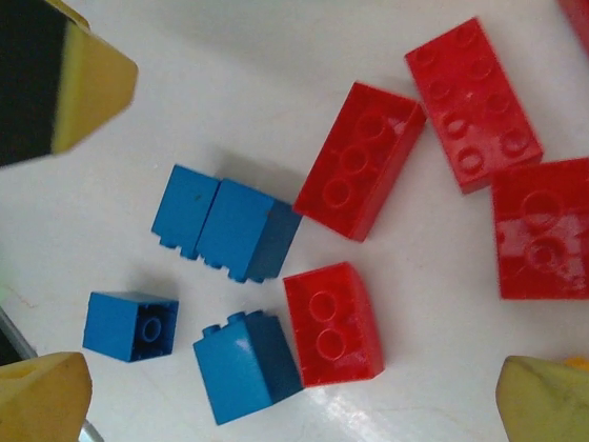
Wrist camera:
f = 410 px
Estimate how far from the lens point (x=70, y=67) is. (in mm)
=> 104
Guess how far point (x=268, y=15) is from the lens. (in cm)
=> 24.1
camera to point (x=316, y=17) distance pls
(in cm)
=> 22.6
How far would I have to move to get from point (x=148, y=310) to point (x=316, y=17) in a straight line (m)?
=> 0.186
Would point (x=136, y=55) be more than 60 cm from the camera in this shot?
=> No.
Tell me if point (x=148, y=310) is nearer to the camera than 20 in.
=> Yes.
